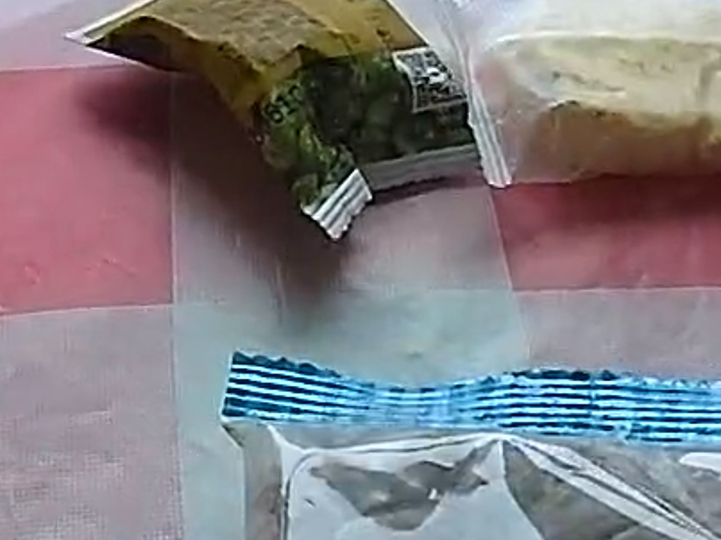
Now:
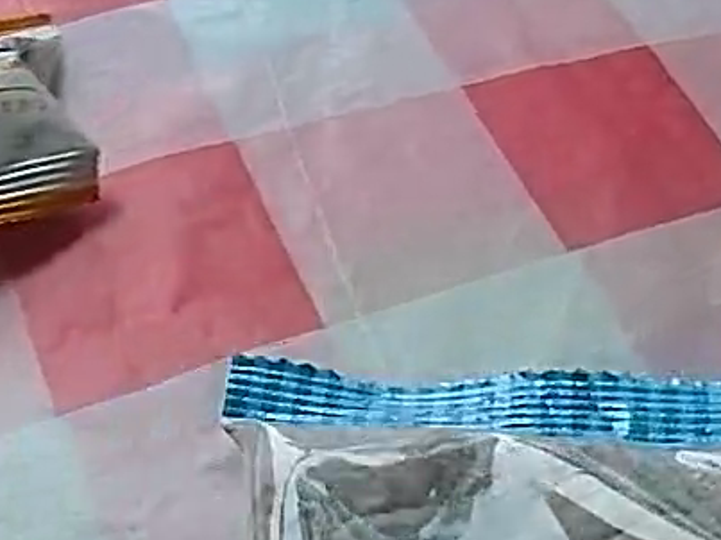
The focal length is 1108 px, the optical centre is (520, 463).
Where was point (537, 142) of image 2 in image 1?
out of view
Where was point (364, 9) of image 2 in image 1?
out of view
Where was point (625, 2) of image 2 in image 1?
out of view
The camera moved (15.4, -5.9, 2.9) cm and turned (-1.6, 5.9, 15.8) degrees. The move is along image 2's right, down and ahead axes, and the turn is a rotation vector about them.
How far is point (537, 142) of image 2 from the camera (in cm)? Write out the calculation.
Match in image 1: out of view, so can't triangulate
Estimated depth ≈ 25.1 cm
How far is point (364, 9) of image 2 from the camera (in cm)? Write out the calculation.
Match in image 1: out of view, so can't triangulate
Estimated depth ≈ 26.3 cm
